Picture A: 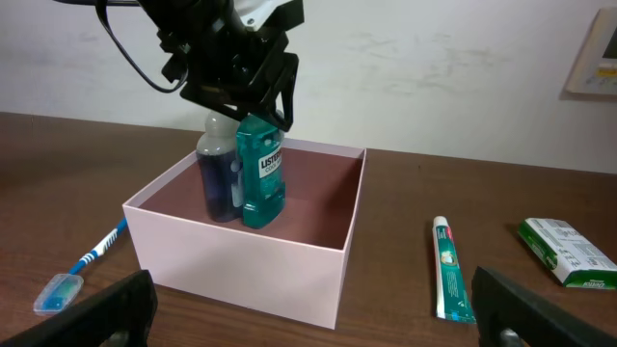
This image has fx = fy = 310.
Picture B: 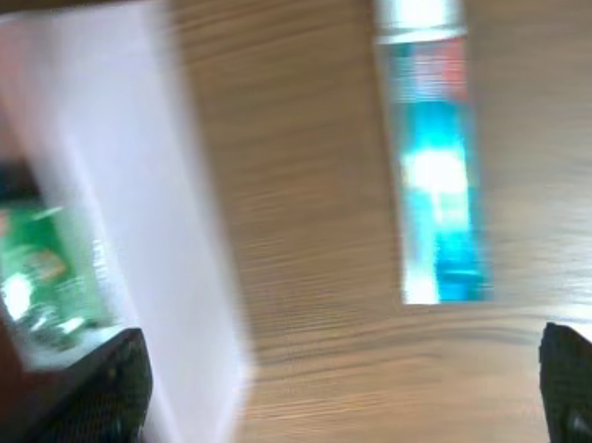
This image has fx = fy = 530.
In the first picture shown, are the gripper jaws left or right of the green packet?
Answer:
left
